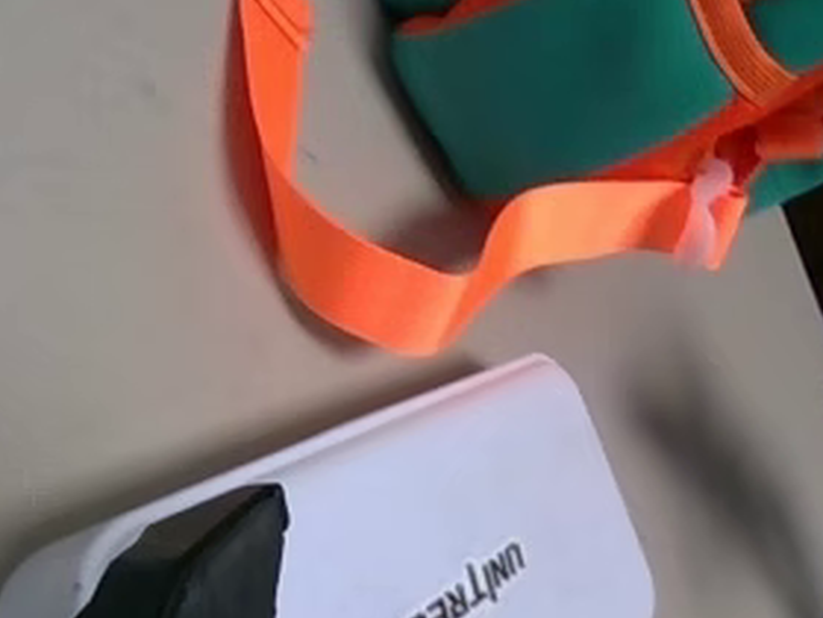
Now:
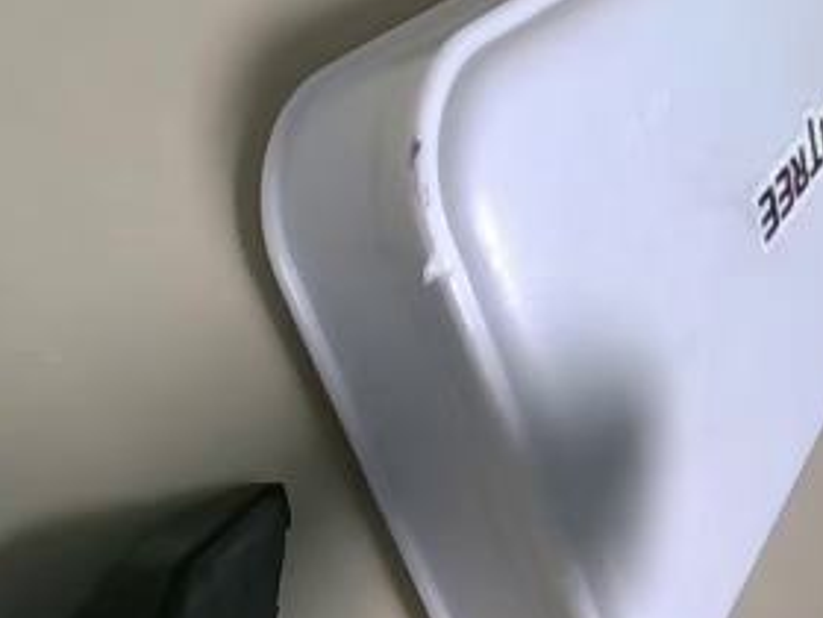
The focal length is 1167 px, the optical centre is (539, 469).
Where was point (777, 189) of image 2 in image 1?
[429, 615]
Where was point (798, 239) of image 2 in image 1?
out of view
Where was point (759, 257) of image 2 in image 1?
out of view
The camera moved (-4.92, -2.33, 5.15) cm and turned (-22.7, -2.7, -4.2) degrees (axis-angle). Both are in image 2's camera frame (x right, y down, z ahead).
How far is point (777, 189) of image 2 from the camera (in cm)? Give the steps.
Same point in image 1: (429, 615)
Lens distortion: small
Corrected for the turn = (429, 615) rotated by (22.7, 2.7, 4.2) degrees = (489, 138)
Disparity in x = 489 - 777 = -288 px
Pixels from centre = 489 - 539 = -50 px
Depth = (focal length * move right - pixels from centre * move ahead) / disparity = (1167 * (-4.92) - (-50) * 5.15) / (-288) = (-5741.64 - (-257.5)) / (-288) = -5484.14 / (-288) = 19.0 cm
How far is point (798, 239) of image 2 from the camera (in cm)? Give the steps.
Same point in image 1: out of view, so can't triangulate
Depth by eye ~ 20.5 cm
